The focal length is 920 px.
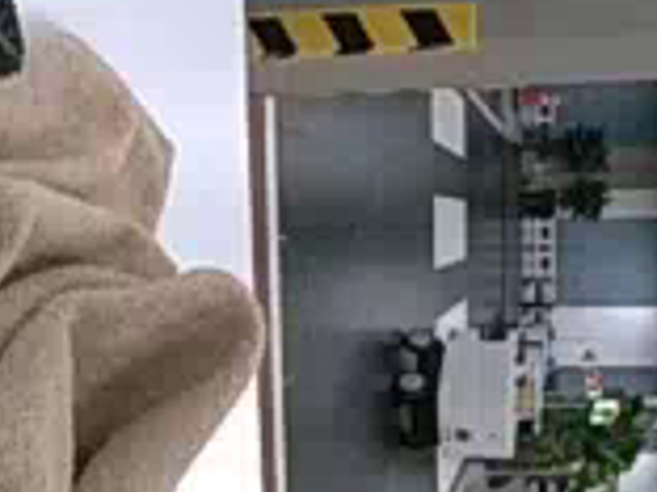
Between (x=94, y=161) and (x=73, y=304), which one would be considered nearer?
(x=73, y=304)

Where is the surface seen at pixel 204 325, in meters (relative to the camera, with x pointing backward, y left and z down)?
(-0.374, 0.050, 0.033)

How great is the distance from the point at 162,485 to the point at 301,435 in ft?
10.48

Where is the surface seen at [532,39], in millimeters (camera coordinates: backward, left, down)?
(-2144, -481, -482)

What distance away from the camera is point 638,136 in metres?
9.35

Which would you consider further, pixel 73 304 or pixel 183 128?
pixel 183 128

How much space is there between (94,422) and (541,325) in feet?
29.22

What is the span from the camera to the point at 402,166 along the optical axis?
18.172 feet

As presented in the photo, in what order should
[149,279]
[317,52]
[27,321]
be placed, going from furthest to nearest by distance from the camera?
[317,52]
[149,279]
[27,321]

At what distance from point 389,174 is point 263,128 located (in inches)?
83.76

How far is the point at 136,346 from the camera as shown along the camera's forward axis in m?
0.35

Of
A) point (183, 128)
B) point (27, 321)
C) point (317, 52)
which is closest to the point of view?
point (27, 321)

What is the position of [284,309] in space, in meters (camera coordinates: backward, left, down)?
(-3.337, 0.155, 0.233)

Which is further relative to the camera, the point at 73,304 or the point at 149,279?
the point at 149,279

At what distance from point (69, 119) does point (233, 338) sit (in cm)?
11.9

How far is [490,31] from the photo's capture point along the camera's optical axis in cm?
211.8

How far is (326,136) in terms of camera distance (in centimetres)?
396.0

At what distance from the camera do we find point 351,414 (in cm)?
425.1

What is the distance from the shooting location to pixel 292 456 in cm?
334.9

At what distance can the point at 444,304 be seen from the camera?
23.101 ft

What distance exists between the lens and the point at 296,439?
343.2 cm

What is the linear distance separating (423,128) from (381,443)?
2.43m

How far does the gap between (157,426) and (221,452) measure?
9.30 inches
